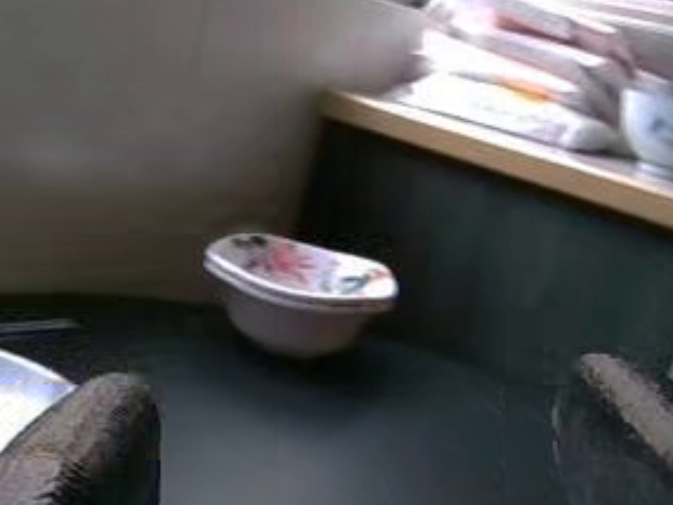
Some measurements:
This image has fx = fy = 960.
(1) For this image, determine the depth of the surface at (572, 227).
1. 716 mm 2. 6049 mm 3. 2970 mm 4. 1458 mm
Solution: 1
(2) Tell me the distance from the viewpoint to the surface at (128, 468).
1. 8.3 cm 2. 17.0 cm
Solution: 1
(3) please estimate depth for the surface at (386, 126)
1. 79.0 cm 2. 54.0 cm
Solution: 1
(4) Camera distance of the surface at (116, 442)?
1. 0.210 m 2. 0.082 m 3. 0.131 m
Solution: 2
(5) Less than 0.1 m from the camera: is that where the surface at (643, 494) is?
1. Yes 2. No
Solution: 1
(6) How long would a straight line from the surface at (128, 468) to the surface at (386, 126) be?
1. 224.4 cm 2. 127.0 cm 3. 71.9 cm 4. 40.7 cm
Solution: 3
